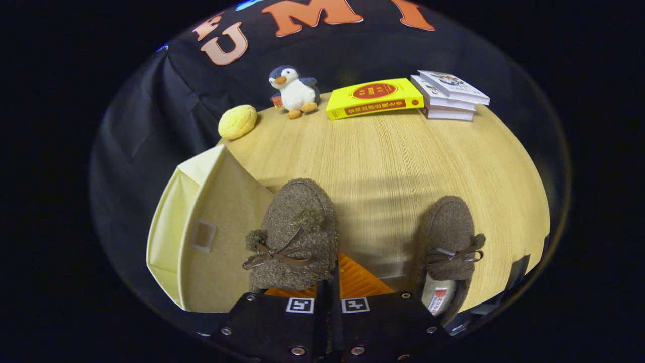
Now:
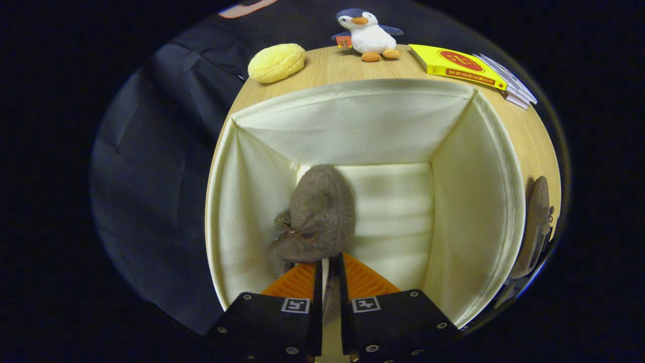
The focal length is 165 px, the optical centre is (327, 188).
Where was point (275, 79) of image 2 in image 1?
[234, 137]
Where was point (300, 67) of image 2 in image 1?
[250, 127]
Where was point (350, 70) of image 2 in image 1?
[276, 128]
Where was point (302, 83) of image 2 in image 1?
[247, 140]
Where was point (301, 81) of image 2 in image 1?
[247, 139]
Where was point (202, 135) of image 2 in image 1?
hidden
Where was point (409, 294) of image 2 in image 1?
on the gripper
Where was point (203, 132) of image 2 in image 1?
hidden
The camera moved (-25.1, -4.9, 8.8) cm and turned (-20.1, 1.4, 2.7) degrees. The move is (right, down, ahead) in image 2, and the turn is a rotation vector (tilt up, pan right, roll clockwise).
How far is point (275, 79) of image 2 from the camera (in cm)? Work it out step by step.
Match in image 1: (234, 137)
Lens distortion: too large to triangulate
Estimated depth ≈ 32.3 cm
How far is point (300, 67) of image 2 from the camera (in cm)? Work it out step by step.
Match in image 1: (250, 127)
Lens distortion: too large to triangulate
Estimated depth ≈ 31.9 cm
